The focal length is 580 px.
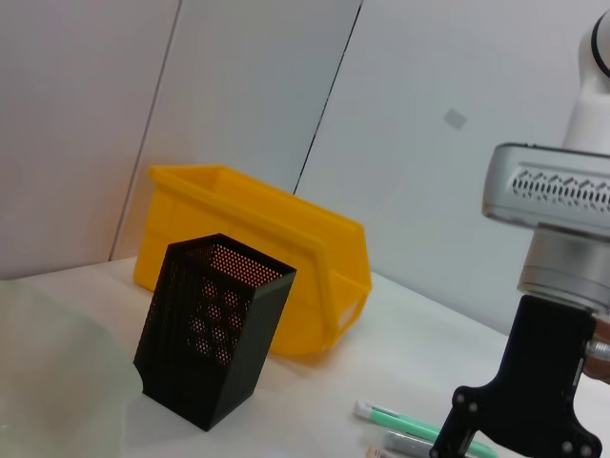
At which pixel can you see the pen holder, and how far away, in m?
(210, 329), 0.384 m

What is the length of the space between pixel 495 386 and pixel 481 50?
0.616 metres

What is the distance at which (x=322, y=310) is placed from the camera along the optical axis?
49.6 cm

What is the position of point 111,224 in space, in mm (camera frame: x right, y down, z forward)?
(-189, -7, 587)

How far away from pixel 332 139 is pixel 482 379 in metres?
0.443

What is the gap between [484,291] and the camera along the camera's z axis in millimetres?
861

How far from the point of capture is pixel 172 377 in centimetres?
39.9

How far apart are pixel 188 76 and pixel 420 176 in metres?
0.416

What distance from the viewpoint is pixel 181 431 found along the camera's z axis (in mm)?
386

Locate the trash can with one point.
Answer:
(268, 249)

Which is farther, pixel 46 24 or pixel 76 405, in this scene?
pixel 46 24

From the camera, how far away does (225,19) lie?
609 millimetres

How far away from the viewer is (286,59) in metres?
0.756

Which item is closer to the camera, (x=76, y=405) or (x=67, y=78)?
(x=76, y=405)

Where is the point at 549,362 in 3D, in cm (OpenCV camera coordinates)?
(13.7, 7.1, 32.0)

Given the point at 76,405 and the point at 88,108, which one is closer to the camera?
the point at 76,405

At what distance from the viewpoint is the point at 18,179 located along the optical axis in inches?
18.34

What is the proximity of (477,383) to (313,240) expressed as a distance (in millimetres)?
281

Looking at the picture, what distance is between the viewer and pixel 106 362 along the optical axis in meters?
0.343
